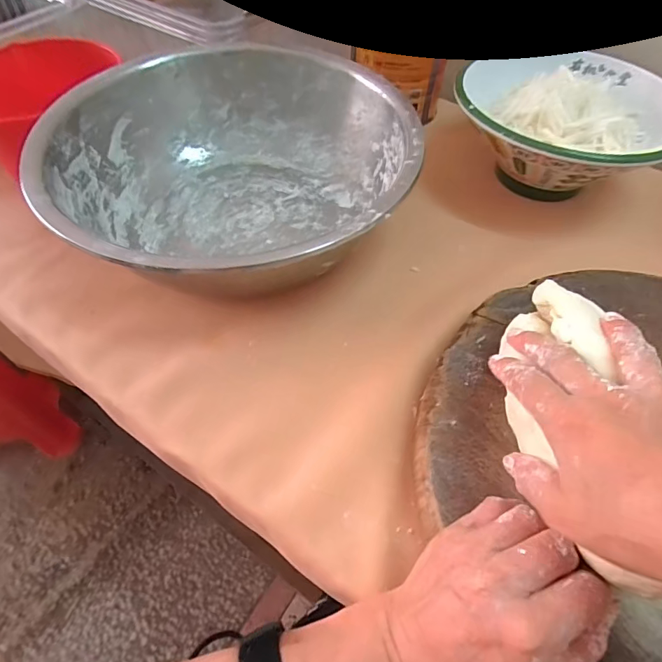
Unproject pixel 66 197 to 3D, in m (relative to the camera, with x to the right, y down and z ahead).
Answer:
(-0.236, -0.119, 0.388)

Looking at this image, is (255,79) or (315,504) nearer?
(315,504)

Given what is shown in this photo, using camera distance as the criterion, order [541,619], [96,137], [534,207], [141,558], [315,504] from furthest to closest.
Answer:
[141,558] > [534,207] > [96,137] > [315,504] > [541,619]

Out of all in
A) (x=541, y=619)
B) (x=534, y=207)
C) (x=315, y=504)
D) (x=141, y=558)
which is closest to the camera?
(x=541, y=619)

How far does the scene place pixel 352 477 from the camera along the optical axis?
31.4cm

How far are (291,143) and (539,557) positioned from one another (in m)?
0.499

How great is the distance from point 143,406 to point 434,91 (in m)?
0.526

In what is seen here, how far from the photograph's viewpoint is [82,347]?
14.84 inches

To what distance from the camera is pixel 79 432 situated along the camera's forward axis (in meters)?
1.059

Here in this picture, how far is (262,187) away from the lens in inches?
20.10

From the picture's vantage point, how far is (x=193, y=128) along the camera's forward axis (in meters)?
0.531

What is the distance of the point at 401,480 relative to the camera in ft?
1.029

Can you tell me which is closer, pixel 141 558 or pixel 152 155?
pixel 152 155

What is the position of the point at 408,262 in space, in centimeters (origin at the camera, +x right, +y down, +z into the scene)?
(7.8, -6.9, 44.1)

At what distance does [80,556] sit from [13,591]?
130 millimetres

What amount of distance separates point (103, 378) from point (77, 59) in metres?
0.515

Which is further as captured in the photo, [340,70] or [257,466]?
[340,70]

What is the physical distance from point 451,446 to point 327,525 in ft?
0.324

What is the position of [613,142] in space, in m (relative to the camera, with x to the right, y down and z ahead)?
(0.277, -0.185, 0.426)

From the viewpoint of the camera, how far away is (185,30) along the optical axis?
0.535m

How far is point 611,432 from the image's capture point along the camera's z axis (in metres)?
0.191

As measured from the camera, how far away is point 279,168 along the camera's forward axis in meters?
0.534

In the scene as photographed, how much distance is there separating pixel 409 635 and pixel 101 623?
0.904m
